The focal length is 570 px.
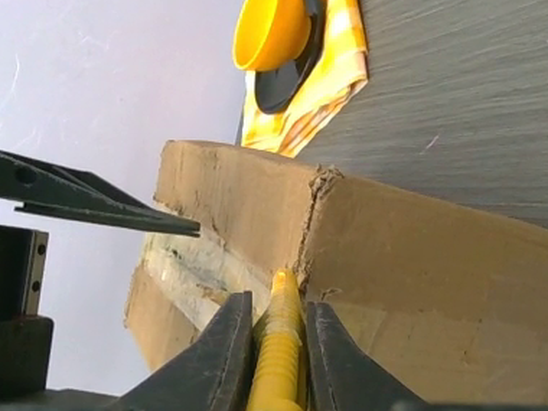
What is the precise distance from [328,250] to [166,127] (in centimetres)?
66.9

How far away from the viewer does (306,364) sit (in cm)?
11.1

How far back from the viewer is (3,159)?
0.24m

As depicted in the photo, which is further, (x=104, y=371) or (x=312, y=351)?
(x=104, y=371)

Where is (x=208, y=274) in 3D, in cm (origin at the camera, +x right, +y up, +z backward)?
(-3.5, -3.7, -29.9)

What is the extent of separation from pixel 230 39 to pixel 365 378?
0.84 meters

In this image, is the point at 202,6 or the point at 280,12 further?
the point at 202,6

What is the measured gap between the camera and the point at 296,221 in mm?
219

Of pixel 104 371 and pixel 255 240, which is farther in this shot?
pixel 104 371

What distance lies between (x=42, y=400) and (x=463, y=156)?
308 millimetres

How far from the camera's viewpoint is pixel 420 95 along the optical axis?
45.9 cm

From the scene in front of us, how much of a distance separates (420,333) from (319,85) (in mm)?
378

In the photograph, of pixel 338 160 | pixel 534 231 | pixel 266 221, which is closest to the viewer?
pixel 266 221

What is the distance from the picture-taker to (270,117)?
66.6 cm

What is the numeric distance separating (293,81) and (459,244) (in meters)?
0.41

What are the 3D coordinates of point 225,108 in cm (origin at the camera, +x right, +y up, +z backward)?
(-7.4, 14.8, -88.4)

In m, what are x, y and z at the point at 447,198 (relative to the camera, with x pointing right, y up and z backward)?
(0.125, 0.005, -0.402)

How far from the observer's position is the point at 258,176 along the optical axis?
0.854ft

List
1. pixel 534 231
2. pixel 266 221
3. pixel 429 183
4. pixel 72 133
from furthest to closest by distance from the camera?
pixel 72 133
pixel 429 183
pixel 534 231
pixel 266 221

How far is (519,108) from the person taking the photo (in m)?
0.36

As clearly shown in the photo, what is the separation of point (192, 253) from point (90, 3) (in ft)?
1.94

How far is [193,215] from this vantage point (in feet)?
1.12

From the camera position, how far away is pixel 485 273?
0.828 feet
